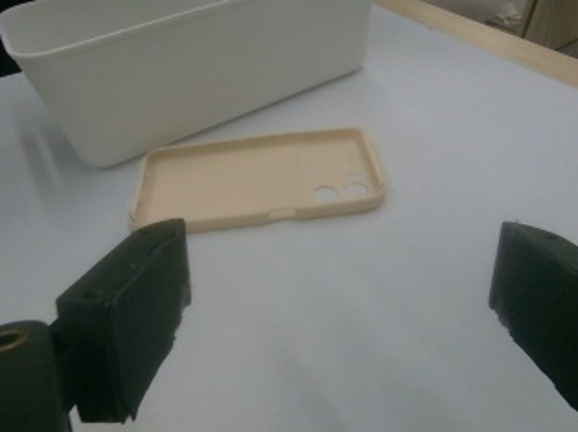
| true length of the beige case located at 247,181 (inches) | 6.7 |
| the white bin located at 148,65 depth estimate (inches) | 10.4 |
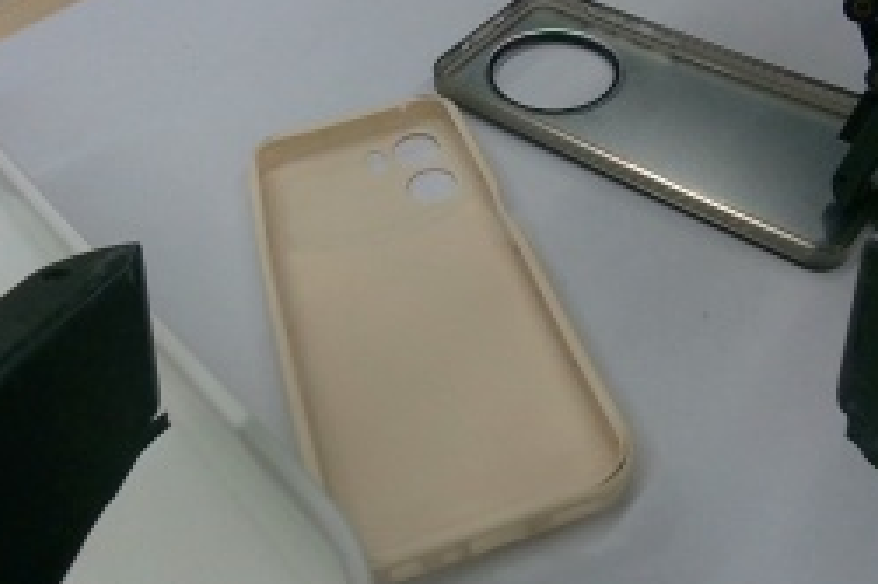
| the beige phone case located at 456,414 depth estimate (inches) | 8.3 |
